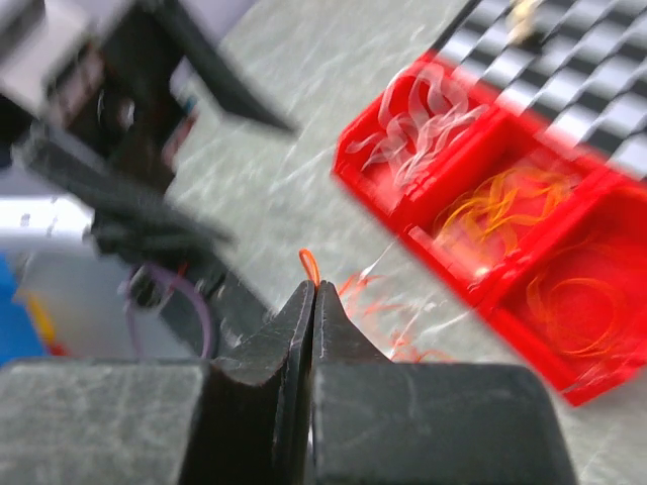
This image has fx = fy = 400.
From the camera's viewpoint, is pixel (x=453, y=235) closer in than pixel (x=201, y=135)? Reply YES or NO. YES.
Is pixel (x=146, y=343) in front of pixel (x=363, y=323), as seen from the camera? Reply YES or NO. NO.
Pixel (x=257, y=135) to pixel (x=546, y=93), how far? 0.401 metres.
